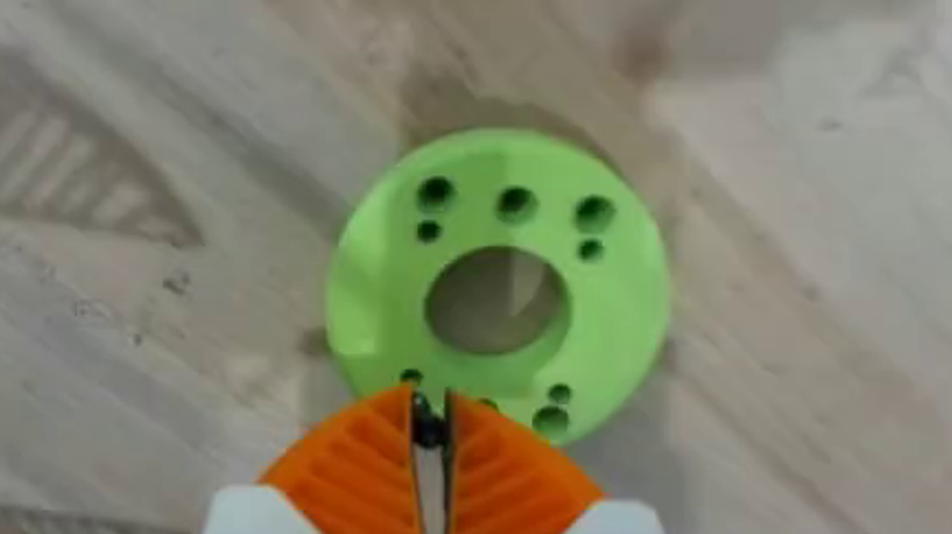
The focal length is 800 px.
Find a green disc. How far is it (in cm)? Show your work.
Position in the image: (500, 187)
Edge pixels: (343, 237), (668, 318)
Apparent span = sqrt((668 - 343)^2 + (318 - 237)^2) = 335 px
Physical span: about 8.5 cm
Distance from the camera = focal length * physical span / apparent span = 800 * 8.5 / 335 = 20.3 cm
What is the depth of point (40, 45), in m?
0.196
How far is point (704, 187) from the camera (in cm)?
21.0
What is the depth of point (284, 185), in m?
0.211
